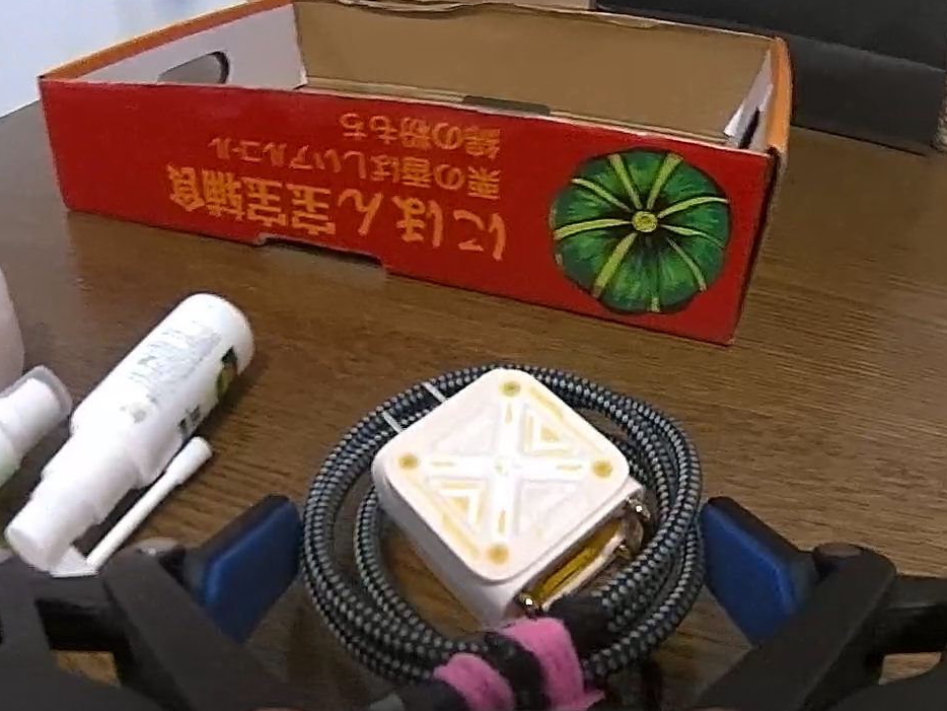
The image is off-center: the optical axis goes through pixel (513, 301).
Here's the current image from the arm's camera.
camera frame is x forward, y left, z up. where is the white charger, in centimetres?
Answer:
[13.1, -0.2, -3.0]
